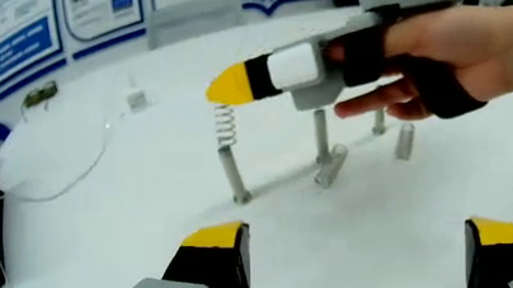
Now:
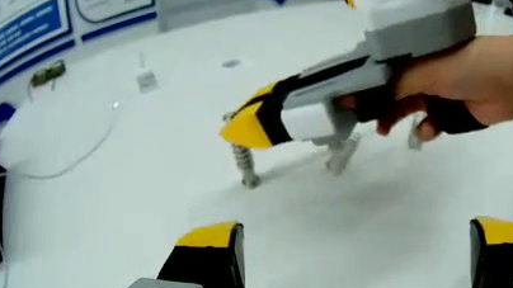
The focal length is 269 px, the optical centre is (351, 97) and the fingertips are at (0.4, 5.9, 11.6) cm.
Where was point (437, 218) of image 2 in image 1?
[431, 223]
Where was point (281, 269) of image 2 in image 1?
[278, 279]
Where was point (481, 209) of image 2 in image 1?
[476, 211]
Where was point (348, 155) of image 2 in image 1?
[338, 167]
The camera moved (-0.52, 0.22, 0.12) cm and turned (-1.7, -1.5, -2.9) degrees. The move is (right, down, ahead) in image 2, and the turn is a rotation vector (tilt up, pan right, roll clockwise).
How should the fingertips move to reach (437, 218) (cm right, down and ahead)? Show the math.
In image 1: (431, 223)
Lens distortion: too large to triangulate
Depth by eye: about 19.0 cm
Right of the camera: about 6.8 cm
Down from the camera: about 9.6 cm
Offset = (right, down, depth) - fingertips = (6.8, 9.6, 19.0) - (0.4, 5.9, 11.6) = (6.4, 3.7, 7.4) cm
Would the fingertips close on that exact spot? no
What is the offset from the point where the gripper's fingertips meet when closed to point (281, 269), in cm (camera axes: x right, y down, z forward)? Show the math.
In image 1: (278, 279)
Lens distortion: too large to triangulate
Depth by eye: about 15.0 cm
Right of the camera: about -4.7 cm
Down from the camera: about 11.6 cm
Offset = (right, down, depth) - fingertips = (-4.7, 11.6, 15.0) - (0.4, 5.9, 11.6) = (-5.1, 5.7, 3.4) cm
Would the fingertips close on that exact spot? no
